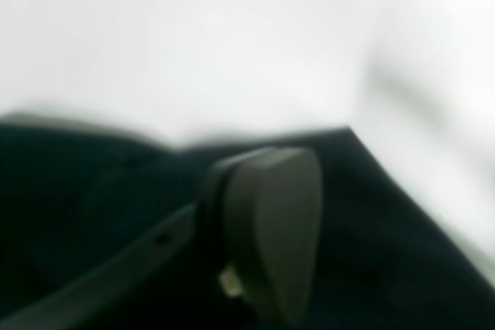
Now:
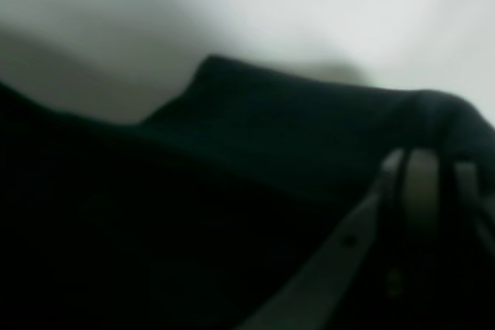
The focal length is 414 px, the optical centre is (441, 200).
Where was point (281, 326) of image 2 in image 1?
on the gripper
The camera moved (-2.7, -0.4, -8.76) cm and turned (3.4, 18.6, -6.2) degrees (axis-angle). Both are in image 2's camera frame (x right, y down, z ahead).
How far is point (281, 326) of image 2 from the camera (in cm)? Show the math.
Same point in image 1: it moves with the camera, so can't triangulate
Depth by eye ≈ 6.1 cm
